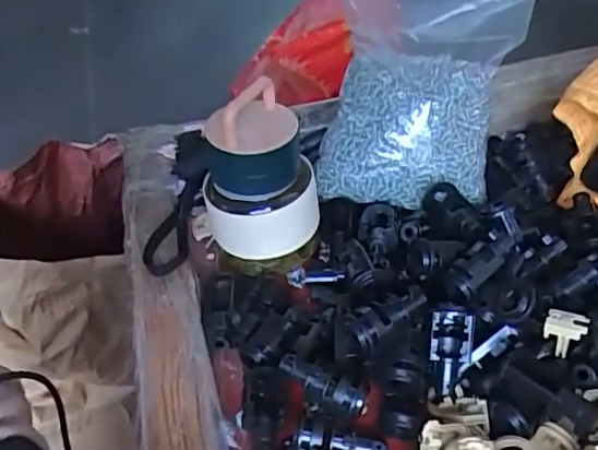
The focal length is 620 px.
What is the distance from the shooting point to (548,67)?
1.840 feet

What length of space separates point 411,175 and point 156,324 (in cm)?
21.1

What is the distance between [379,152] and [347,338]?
158mm

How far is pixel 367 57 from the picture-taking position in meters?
0.49

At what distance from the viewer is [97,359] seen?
0.80 metres

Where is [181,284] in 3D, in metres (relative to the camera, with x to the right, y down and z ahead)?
(-0.084, 0.042, 0.441)

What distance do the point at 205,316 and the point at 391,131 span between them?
0.19 metres

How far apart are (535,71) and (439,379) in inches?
13.00

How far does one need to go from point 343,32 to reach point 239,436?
2.026ft

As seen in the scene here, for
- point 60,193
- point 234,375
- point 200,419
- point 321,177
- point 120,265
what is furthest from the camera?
point 60,193

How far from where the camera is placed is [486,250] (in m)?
0.39

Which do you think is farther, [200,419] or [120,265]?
[120,265]

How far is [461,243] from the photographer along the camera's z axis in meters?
0.40

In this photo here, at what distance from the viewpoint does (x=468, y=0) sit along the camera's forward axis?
501mm

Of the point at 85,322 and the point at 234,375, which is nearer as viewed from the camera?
the point at 234,375

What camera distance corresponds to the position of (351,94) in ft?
1.56

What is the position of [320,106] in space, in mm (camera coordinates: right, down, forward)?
(19, -107, 561)

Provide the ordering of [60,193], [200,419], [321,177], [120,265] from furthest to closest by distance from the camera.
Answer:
1. [60,193]
2. [120,265]
3. [321,177]
4. [200,419]

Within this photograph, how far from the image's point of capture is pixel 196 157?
1.621 ft

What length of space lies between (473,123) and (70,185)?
659mm

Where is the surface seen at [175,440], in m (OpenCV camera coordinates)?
(-0.072, 0.125, 0.360)

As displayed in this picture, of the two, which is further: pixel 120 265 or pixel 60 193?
pixel 60 193

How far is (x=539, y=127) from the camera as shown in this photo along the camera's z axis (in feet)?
1.77
